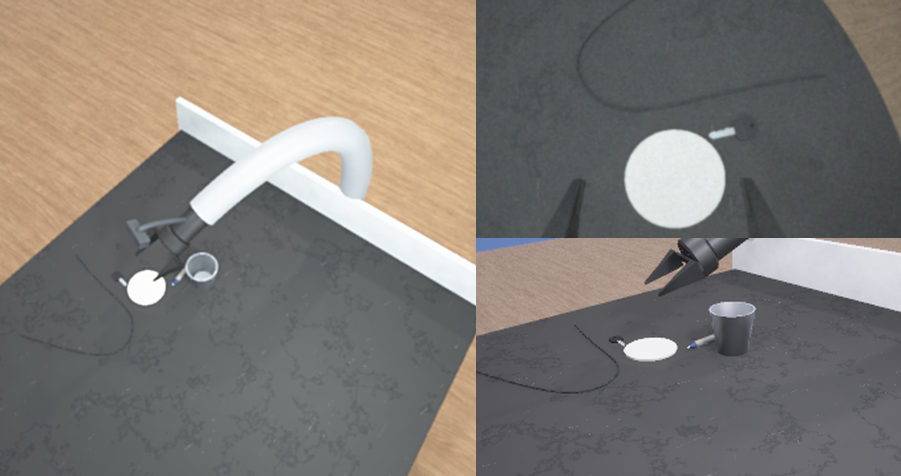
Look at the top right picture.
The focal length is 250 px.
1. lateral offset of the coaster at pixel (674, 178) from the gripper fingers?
right: 10mm
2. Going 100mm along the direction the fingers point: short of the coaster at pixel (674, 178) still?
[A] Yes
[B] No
B
